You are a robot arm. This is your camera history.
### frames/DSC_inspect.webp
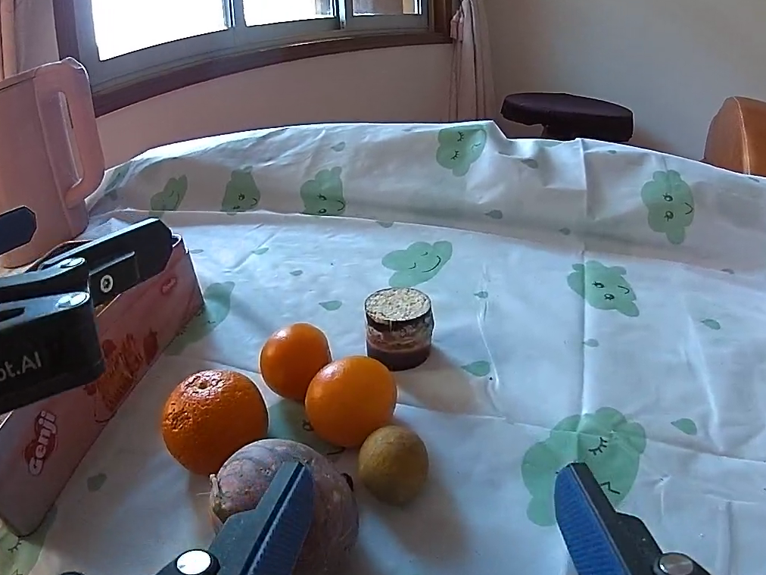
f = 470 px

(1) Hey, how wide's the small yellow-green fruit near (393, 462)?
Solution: My estimate is 1.1 inches.
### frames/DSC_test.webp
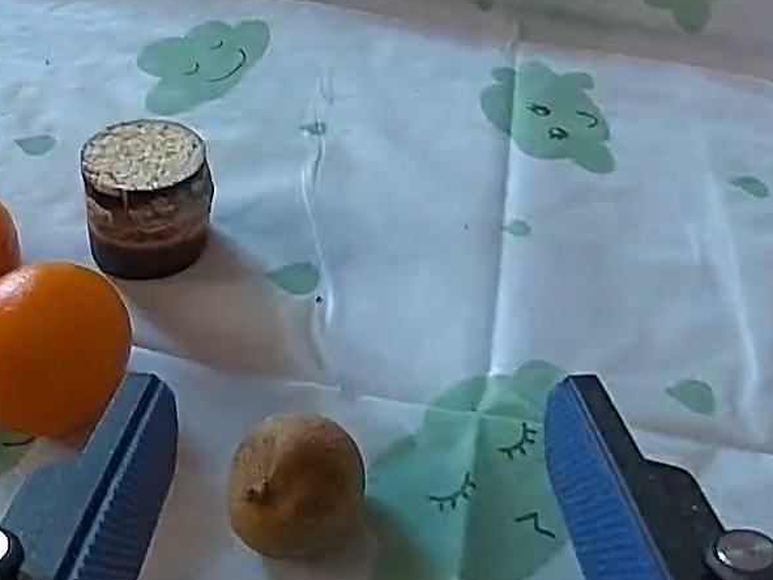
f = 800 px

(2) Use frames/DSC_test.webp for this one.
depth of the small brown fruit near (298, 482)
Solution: Looks like 5.3 inches.
